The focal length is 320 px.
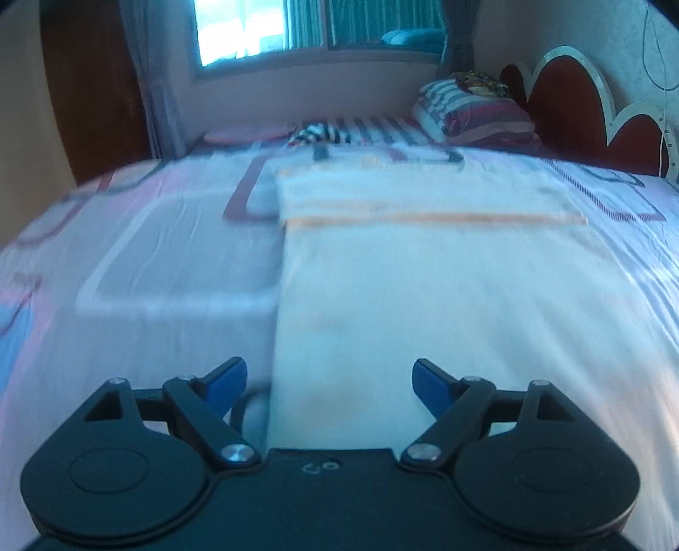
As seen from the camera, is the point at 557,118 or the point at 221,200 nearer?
the point at 221,200

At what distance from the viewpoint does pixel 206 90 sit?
1579 mm

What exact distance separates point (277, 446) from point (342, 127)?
1715mm

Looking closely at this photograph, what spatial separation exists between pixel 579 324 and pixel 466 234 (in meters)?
0.143

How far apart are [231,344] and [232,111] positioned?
1941mm

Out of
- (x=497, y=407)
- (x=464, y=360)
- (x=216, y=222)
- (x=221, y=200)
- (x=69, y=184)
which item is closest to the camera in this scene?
(x=497, y=407)

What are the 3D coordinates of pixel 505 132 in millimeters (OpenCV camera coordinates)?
(781, -702, 1145)

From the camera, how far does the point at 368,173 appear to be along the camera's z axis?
40.8 centimetres

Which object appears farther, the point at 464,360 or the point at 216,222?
the point at 216,222

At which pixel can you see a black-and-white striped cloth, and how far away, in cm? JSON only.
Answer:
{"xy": [317, 133], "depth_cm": 92.3}

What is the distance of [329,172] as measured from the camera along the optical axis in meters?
0.413

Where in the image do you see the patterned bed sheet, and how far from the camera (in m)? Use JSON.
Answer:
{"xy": [148, 263], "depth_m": 0.285}

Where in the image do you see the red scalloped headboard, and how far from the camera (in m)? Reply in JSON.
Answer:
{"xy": [565, 96], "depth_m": 1.004}

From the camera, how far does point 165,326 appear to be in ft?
0.728

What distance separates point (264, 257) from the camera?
284 millimetres

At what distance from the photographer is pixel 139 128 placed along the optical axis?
1.619 metres

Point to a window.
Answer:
(241, 30)

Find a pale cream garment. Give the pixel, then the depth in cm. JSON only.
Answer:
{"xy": [403, 275], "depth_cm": 25.0}

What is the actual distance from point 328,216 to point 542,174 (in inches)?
14.98

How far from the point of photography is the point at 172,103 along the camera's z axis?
155.4cm

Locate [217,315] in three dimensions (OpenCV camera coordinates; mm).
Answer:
(-86, 21, 230)

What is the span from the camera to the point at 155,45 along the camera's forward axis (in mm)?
1238
